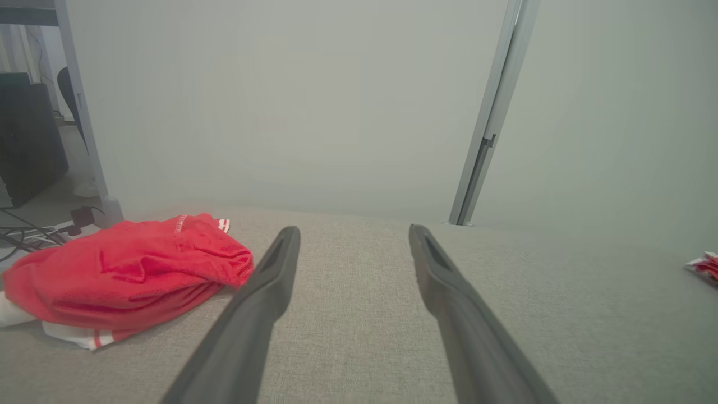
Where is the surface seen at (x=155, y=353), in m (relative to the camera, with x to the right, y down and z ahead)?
(-0.166, 0.113, 0.217)

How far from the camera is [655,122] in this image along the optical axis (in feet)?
2.322

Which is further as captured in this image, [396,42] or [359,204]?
[359,204]

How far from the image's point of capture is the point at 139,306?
21.6cm

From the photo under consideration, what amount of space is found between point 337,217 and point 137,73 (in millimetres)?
597

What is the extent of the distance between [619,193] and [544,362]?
2.788 feet

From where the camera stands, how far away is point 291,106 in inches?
26.20

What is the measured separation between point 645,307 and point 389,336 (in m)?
0.341

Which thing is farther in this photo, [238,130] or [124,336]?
[238,130]

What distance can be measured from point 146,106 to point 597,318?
937 mm

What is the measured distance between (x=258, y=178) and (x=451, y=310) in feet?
2.432

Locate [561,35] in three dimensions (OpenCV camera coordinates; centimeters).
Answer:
(47.4, -42.5, 62.3)

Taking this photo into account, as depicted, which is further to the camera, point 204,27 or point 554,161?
point 554,161

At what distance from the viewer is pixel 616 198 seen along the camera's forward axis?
31.76 inches

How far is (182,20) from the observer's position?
0.574 m

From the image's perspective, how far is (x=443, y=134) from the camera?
71.4 centimetres

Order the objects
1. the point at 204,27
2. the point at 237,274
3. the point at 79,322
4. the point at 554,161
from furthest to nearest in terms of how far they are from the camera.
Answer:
the point at 554,161, the point at 204,27, the point at 237,274, the point at 79,322

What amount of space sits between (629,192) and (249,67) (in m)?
1.110

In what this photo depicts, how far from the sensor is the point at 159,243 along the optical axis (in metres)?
0.268

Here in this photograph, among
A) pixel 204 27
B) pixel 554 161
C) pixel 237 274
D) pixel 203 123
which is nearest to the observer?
pixel 237 274

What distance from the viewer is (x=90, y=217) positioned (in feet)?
3.310

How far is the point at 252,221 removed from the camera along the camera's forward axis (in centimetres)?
43.6

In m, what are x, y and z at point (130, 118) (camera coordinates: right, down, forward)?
(-0.564, -0.238, 0.655)
